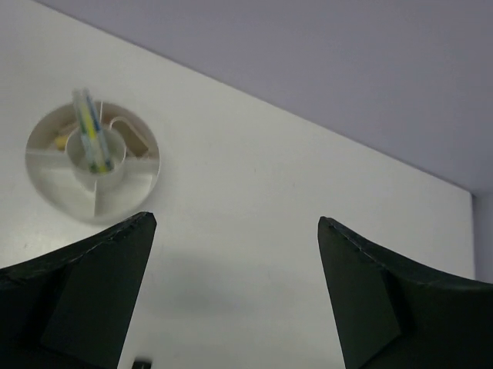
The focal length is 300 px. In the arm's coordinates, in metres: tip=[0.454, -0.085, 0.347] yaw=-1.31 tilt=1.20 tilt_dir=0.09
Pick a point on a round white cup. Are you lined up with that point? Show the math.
Round white cup: pixel (105, 181)
Spot straight below the gripper: (151, 256)
Offset right in the image ~ -0.071 m
Offset up in the image ~ 0.078 m
Image right, in the arm's axes = (cos(yaw), sin(yaw)) = (cos(-1.31), sin(-1.31)) = (0.258, -0.966)
Image up, in the arm's axes = (-sin(yaw), cos(yaw)) = (0.966, 0.258)
Move = offset right * image right + offset up * image up = -0.071 * (0.258, -0.966) + 0.078 * (0.966, 0.258) = (0.057, 0.089) m
Goal = tip + move = (0.454, -0.085) + (0.057, 0.089) = (0.511, 0.004) m
Distance to move = sqrt(0.057**2 + 0.089**2) = 0.106 m
Lined up (within 0.02 m)? 0.106 >= 0.02, so no
